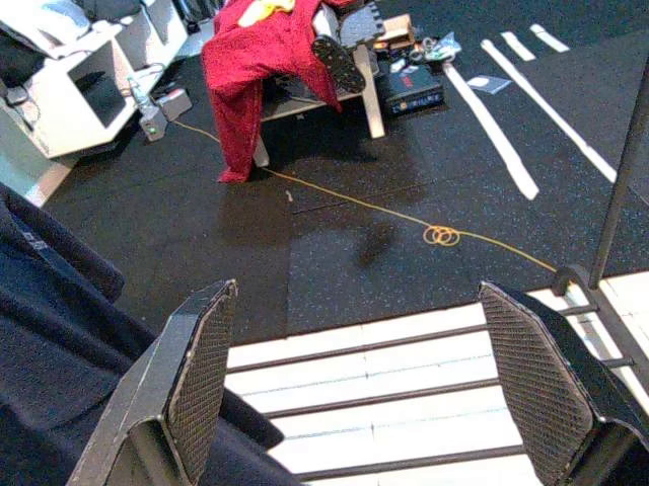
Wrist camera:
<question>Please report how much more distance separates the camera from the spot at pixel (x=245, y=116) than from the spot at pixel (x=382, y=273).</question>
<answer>20.8 centimetres.</answer>
